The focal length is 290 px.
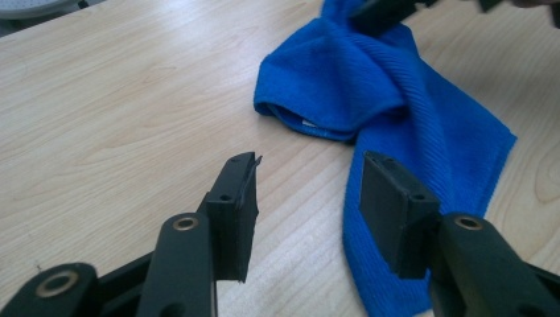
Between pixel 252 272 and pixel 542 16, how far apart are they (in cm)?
37.9

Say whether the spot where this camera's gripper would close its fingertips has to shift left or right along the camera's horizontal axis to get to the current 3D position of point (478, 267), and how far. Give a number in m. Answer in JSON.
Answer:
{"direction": "right", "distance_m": 0.026}

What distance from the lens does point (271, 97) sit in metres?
0.208

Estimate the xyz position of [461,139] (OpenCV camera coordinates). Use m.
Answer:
(0.121, -0.013, 0.190)

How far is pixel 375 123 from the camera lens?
0.194 meters

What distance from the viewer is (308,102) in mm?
209

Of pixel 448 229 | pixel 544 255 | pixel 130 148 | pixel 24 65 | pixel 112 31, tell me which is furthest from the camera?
pixel 112 31

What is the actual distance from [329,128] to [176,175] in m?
0.110

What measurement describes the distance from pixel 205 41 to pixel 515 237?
11.59 inches

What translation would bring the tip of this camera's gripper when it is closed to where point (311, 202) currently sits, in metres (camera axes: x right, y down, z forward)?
(0.009, 0.020, 0.064)

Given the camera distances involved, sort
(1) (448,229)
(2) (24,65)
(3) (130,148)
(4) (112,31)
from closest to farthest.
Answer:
(1) (448,229), (3) (130,148), (2) (24,65), (4) (112,31)

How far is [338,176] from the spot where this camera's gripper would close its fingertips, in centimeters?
8.0

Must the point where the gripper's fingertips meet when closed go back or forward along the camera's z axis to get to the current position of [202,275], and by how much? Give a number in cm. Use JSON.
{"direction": "back", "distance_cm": 5.8}

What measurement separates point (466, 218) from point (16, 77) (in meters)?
0.364

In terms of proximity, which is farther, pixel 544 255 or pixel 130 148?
pixel 130 148

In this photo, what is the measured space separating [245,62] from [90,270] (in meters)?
0.235

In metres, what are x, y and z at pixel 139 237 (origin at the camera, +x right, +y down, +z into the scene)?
(-0.083, 0.046, 0.168)

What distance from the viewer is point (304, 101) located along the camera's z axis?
0.688 feet

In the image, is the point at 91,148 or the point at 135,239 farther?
the point at 91,148

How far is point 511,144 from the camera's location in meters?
0.187

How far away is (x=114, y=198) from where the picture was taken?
0.184m

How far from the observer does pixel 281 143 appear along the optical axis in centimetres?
20.7

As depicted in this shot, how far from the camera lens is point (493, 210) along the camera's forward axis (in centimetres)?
16.9

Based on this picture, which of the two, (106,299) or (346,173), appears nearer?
(106,299)

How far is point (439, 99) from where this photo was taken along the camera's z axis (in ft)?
0.684

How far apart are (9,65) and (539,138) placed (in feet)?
1.509

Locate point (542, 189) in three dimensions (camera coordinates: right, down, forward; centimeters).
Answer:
(16.2, 1.9, 17.6)
